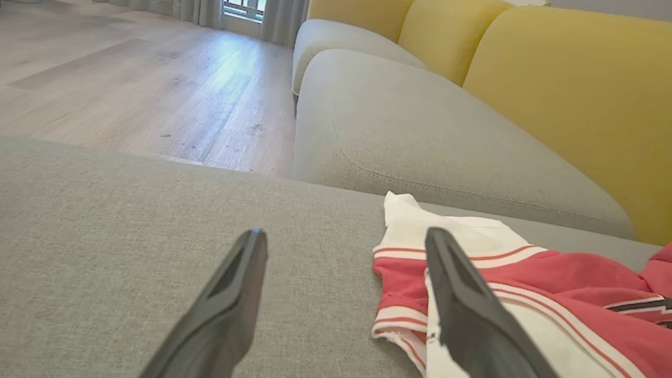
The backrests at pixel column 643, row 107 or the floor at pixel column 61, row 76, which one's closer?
That would be the backrests.
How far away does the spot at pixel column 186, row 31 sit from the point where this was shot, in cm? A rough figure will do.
Maybe 296 centimeters.
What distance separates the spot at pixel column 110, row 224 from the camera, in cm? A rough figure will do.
Roughly 26 centimeters.
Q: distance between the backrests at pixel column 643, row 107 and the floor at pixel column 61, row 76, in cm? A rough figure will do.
About 183 centimeters apart.
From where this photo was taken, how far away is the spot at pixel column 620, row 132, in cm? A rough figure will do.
The depth is 81 centimeters.
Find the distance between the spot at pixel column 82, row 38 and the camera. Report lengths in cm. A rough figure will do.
It's roughly 209 centimeters from the lens.
